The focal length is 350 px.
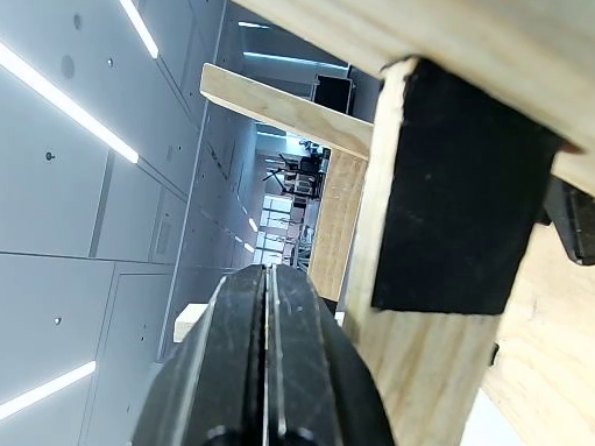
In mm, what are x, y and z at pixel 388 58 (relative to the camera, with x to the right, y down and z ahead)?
(17, -31, 72)

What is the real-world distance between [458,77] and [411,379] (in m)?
0.064

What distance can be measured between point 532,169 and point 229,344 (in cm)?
6.7

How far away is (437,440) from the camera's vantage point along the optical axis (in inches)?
3.52

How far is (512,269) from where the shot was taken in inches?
3.07

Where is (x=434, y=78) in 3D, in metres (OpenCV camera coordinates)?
(0.024, -0.025, 0.067)

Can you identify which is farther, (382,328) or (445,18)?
(382,328)

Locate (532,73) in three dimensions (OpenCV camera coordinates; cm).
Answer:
(3.6, -2.2, 5.8)

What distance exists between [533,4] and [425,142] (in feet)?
0.083

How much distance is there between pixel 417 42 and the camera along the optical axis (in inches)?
2.49

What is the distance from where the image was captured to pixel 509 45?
55 mm

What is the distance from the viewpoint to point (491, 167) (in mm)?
72

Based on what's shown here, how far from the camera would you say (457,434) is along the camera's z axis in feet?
0.296

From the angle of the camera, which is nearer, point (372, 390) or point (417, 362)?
point (372, 390)

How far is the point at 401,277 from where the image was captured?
7.4 centimetres

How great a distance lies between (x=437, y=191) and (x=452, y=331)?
0.108 ft

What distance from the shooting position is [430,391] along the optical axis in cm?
8.4

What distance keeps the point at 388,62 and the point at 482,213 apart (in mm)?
35

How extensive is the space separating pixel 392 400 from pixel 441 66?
0.072 m

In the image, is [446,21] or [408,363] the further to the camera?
[408,363]

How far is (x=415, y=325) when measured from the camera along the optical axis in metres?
0.078
